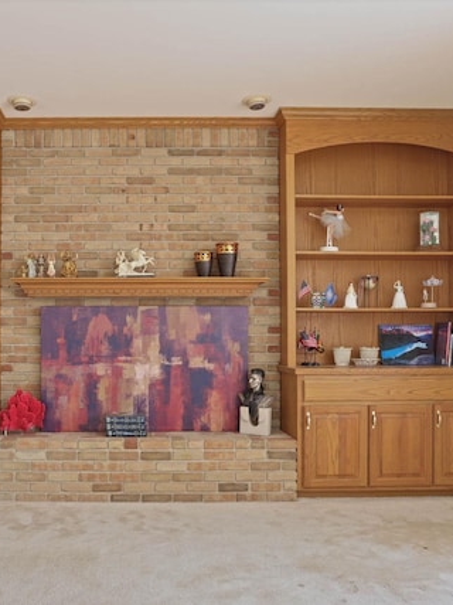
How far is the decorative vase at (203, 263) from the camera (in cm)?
416.0
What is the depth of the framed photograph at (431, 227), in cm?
427.3
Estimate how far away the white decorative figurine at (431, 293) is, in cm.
434.6
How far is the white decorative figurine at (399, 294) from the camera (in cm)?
423.8
